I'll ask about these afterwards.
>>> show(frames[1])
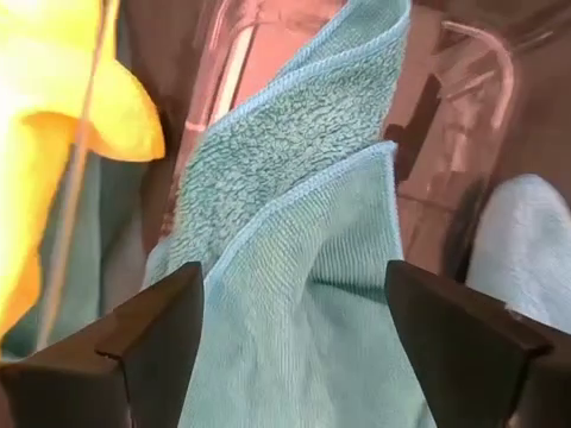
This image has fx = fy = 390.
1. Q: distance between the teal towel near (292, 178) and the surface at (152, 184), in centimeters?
7.3 centimeters
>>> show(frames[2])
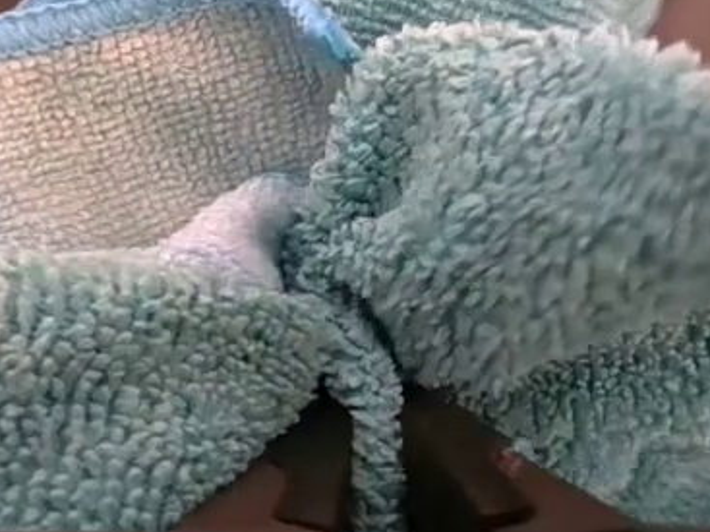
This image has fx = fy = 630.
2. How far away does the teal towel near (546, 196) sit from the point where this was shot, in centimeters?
8.7 centimeters
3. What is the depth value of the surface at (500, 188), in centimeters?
8.8 centimeters
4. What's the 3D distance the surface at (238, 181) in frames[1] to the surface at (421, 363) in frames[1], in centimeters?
10.0 centimeters
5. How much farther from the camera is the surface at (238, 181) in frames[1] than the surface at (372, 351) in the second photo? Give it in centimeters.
7.0 centimeters
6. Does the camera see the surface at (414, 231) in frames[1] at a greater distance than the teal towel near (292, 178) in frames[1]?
yes
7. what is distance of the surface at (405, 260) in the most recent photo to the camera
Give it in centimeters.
9.0 centimeters
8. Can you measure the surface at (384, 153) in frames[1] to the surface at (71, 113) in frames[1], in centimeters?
12.6 centimeters
